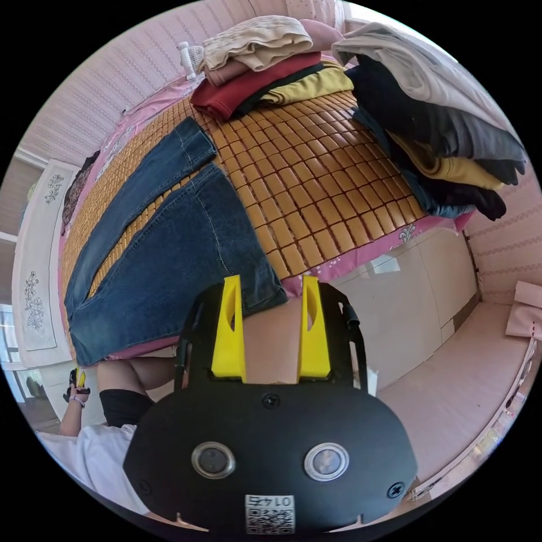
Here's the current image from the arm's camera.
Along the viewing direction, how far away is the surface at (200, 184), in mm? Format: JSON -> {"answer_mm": 220}
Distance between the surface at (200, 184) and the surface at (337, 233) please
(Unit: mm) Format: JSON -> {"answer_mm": 226}
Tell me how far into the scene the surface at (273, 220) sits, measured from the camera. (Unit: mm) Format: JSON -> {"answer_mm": 210}
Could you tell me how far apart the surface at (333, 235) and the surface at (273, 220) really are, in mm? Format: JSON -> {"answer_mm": 83}
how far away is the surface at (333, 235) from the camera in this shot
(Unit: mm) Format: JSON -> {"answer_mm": 194}
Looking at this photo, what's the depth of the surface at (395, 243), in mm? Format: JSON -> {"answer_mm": 208}
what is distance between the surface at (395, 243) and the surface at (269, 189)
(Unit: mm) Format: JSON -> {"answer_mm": 219}
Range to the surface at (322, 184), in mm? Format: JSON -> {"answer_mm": 200}
